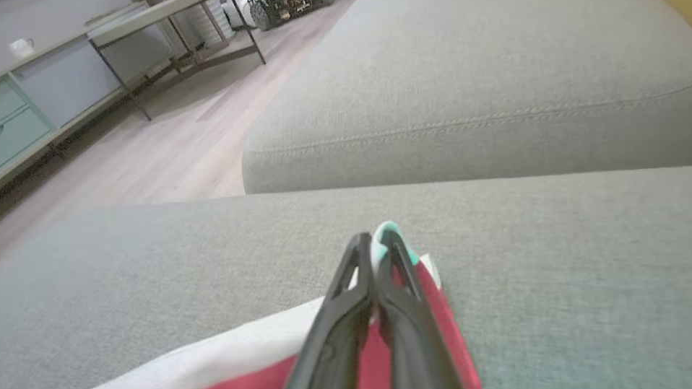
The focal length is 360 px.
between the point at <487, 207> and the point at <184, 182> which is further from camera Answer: the point at <184, 182>
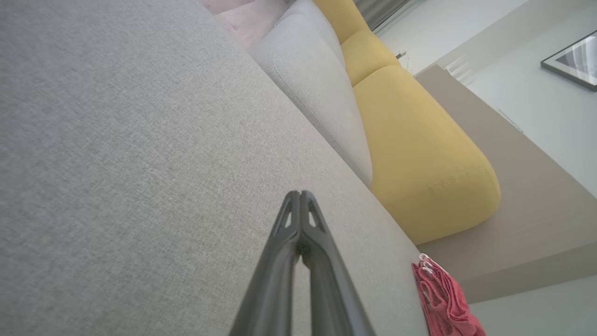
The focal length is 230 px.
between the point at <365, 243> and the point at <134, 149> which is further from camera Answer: the point at <365, 243>
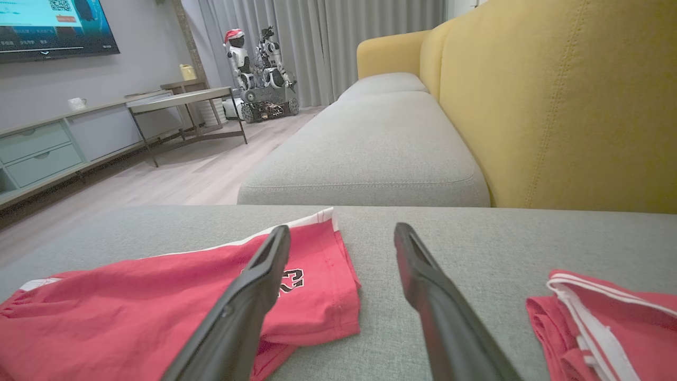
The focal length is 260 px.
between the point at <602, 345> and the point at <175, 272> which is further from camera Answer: the point at <175, 272>
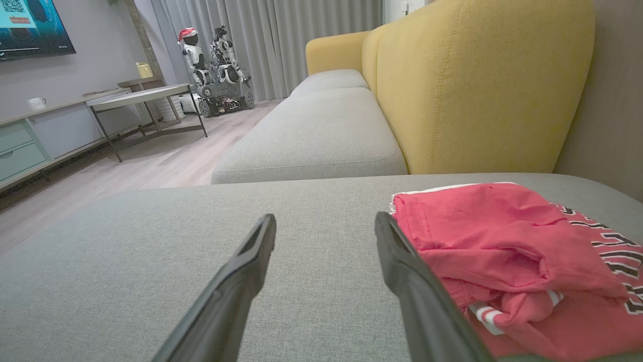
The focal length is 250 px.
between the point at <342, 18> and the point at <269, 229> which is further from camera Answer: the point at <342, 18>
